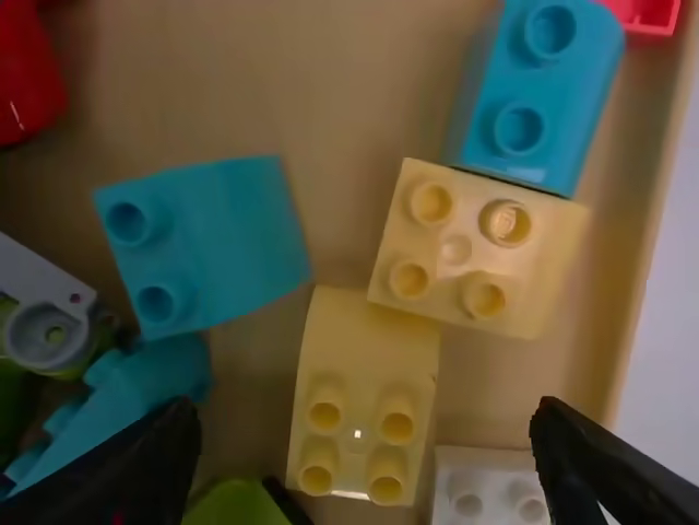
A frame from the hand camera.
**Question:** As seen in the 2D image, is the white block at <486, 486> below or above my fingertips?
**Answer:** Below.

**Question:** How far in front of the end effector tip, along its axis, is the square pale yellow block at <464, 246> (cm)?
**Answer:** 1.3 cm.

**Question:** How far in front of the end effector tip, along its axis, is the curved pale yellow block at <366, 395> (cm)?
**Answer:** 0.7 cm.

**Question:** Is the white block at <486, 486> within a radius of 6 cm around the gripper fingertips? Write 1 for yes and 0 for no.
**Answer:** 1

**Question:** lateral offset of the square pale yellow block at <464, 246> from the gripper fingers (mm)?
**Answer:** Right 22 mm.

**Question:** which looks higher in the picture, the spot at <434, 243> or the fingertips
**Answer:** The spot at <434, 243>.

